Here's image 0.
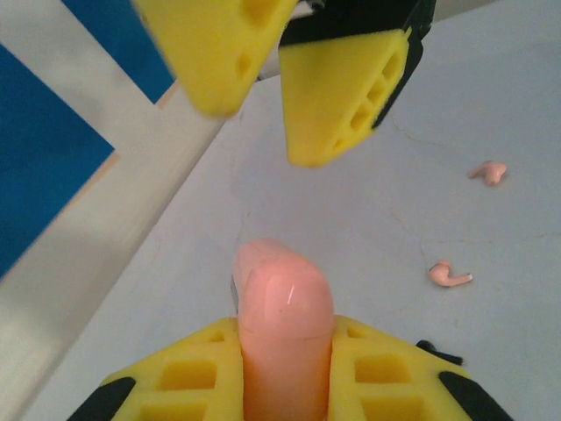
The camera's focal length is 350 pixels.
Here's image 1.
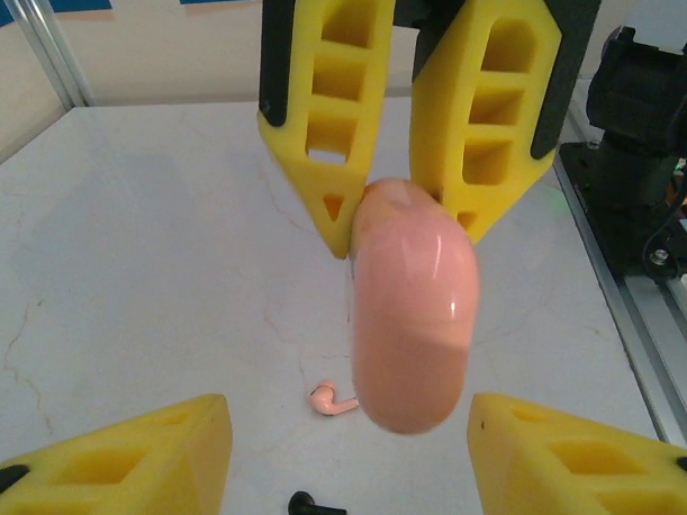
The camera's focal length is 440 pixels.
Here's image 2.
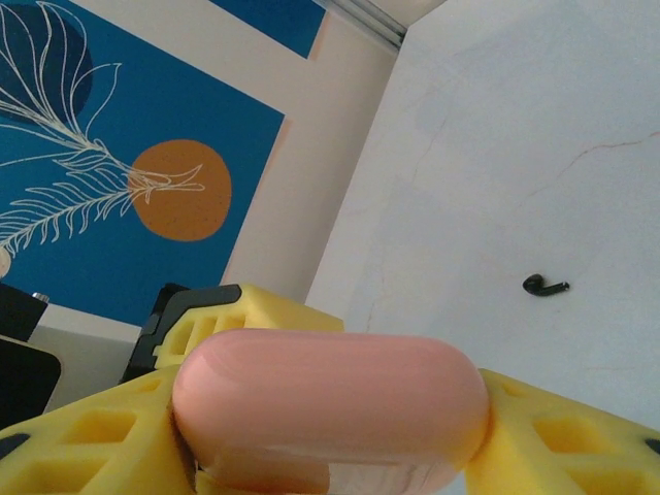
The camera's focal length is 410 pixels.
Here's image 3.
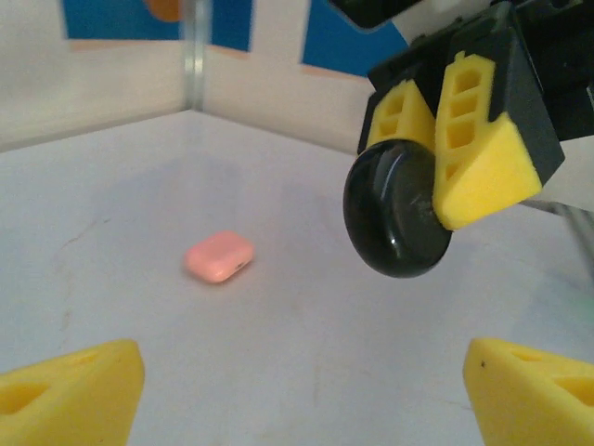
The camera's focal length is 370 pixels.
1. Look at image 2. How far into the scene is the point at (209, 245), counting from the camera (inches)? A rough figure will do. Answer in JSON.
{"value_in": 26}
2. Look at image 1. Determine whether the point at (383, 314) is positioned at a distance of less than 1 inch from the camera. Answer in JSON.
{"value": false}
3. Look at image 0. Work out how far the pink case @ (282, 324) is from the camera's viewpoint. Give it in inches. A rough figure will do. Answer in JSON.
{"value_in": 3}
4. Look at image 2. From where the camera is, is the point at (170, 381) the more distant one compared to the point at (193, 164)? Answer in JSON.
{"value": false}
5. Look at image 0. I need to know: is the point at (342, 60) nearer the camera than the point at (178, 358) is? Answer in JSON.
{"value": false}
